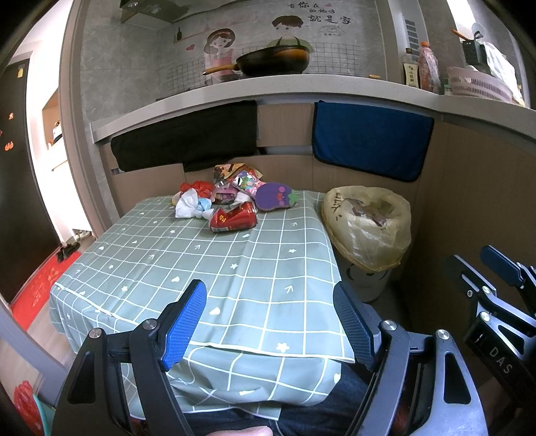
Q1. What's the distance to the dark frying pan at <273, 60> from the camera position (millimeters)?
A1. It's roughly 589 millimeters from the lens.

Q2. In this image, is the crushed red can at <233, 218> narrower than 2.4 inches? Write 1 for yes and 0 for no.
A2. 1

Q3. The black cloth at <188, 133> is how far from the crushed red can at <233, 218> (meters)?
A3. approx 0.382 meters

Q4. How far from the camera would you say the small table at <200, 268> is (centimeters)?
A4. About 34.5 centimeters.

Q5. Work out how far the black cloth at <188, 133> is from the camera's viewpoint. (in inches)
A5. I'd say 23.3 inches.

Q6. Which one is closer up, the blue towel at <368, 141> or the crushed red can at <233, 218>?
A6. Looks like the crushed red can.

